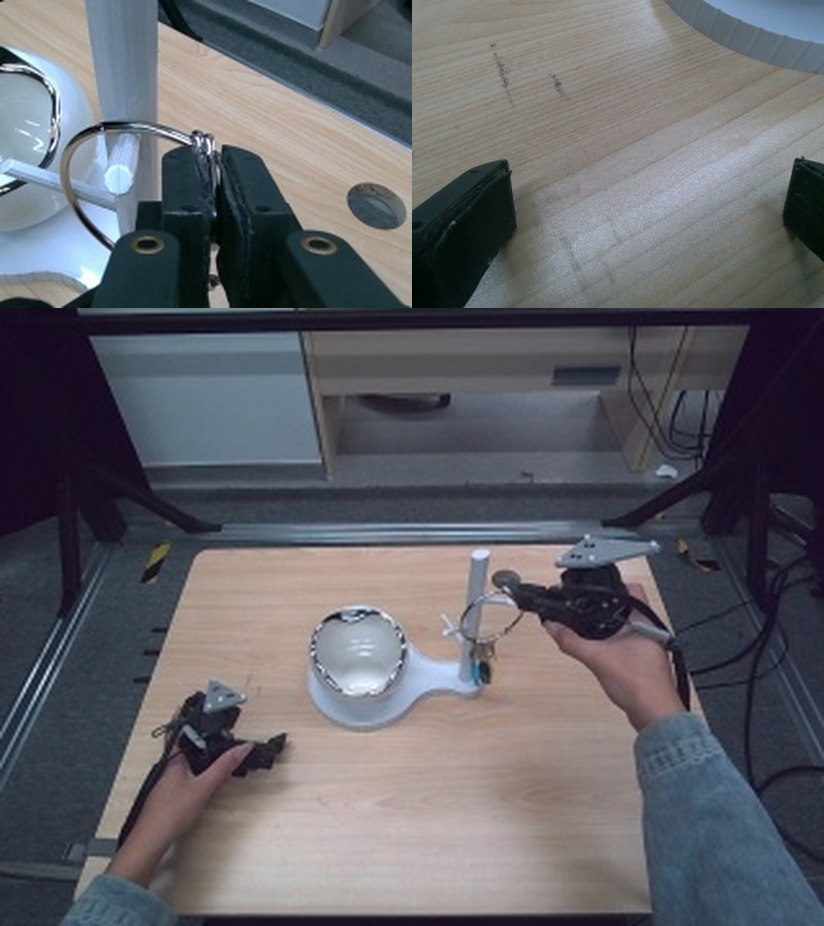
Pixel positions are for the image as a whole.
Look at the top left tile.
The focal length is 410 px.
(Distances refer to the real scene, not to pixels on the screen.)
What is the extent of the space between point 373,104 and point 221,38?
619mm

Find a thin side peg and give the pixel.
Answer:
(57, 179)

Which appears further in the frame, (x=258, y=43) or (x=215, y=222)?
(x=258, y=43)

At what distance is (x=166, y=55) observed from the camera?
496 mm

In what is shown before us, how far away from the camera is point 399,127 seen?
1343 millimetres

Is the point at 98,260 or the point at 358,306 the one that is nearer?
the point at 358,306

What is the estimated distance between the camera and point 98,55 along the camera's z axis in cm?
11.7

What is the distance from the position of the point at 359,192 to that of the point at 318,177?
38 mm

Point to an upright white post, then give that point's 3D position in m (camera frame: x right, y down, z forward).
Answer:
(121,21), at (-0.023, -0.035, 0.107)

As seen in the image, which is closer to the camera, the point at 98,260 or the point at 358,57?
the point at 98,260

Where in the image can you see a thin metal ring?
(89, 201)

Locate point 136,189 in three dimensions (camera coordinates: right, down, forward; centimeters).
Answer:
(-2.8, 1.4, 16.3)

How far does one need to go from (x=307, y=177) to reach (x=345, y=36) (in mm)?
1398

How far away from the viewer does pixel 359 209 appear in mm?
364

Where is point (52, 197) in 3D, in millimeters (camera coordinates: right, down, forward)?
(-106, 30, 274)

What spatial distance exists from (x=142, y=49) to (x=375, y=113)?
1.393 metres

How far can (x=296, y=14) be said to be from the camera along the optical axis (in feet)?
5.067

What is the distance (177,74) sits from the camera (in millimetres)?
473

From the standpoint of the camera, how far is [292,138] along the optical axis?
1.361 feet

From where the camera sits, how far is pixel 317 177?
1.258ft
